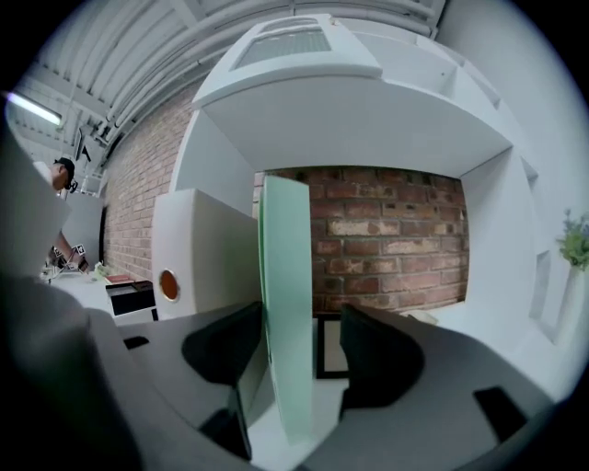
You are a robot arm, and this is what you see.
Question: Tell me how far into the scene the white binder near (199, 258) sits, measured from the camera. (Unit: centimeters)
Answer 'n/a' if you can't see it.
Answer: 9.9 centimeters or so.

